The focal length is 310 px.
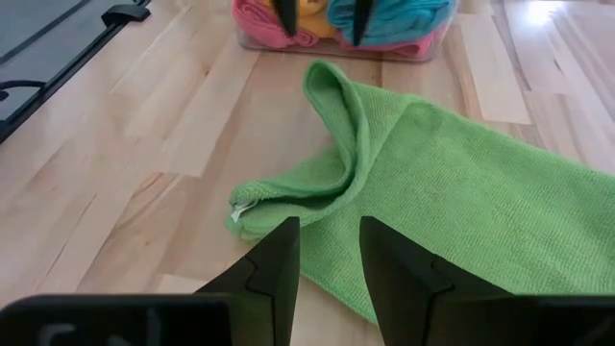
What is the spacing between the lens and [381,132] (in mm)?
253

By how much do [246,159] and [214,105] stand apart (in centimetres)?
8.0

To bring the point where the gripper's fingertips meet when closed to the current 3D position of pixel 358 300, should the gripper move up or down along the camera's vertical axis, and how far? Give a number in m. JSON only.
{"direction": "down", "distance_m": 0.056}

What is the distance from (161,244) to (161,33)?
30.3 centimetres

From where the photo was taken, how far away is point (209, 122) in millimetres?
289

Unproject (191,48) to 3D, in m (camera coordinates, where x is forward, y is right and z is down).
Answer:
(0.370, -0.134, -0.151)

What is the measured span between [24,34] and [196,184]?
2.601 meters

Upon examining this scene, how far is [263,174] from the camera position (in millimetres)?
249

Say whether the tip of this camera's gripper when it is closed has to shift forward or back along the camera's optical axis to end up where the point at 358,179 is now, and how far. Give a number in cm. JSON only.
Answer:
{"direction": "forward", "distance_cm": 11.4}

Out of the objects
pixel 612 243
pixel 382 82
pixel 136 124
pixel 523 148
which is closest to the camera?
pixel 612 243

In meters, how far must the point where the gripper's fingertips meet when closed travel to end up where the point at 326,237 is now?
0.105

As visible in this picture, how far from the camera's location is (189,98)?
12.29 inches

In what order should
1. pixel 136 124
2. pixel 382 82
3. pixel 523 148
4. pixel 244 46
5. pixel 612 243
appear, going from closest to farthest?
pixel 612 243 → pixel 523 148 → pixel 136 124 → pixel 382 82 → pixel 244 46

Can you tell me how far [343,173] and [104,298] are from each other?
0.206 metres

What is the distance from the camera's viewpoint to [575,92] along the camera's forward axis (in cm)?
30.0

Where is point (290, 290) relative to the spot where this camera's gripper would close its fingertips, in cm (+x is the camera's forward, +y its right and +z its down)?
(-2.9, -1.4, 1.1)

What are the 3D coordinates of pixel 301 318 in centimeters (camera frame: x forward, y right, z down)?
(18.2, -0.2, 8.4)

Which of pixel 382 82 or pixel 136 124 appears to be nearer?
pixel 136 124

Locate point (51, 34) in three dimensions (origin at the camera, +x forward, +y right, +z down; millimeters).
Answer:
(1994, -1631, -909)

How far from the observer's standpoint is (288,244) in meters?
0.081

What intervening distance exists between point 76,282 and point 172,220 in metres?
0.068

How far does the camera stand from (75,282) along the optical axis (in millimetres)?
198

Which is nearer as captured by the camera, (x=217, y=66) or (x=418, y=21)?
(x=418, y=21)

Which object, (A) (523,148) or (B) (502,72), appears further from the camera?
(B) (502,72)

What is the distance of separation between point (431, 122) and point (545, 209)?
107 millimetres

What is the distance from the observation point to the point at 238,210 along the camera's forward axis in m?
0.223

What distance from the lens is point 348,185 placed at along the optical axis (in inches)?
8.85
